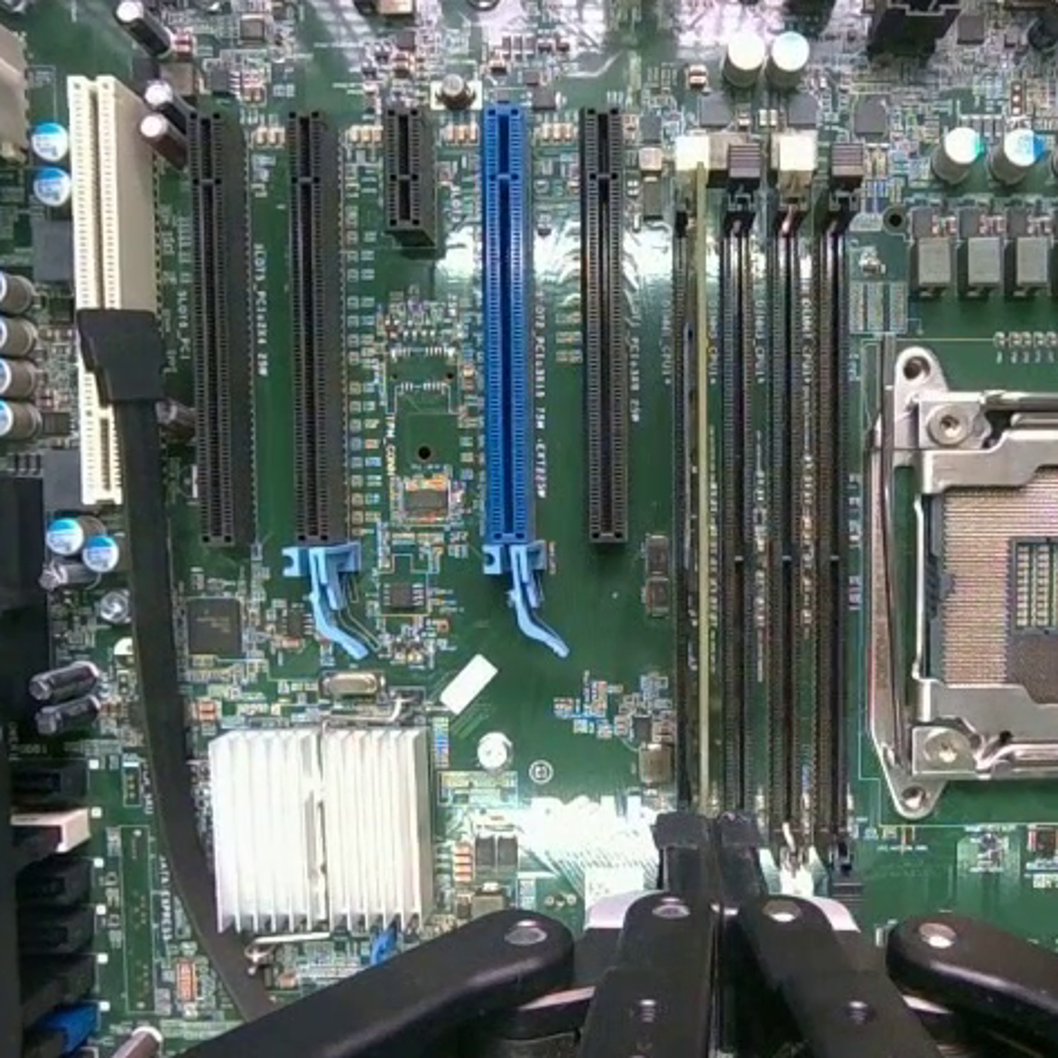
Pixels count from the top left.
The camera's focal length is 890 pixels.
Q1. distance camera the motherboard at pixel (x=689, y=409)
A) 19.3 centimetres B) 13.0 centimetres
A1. A)

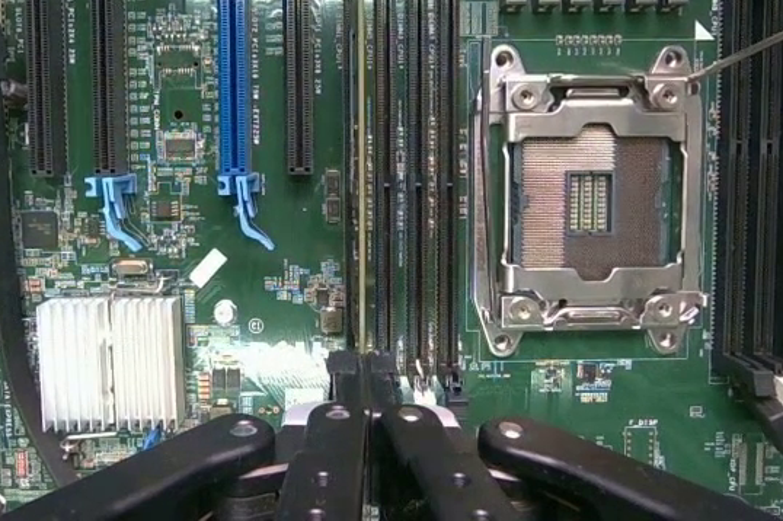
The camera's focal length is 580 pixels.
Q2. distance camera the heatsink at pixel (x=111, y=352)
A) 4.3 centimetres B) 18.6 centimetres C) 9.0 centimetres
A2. B)

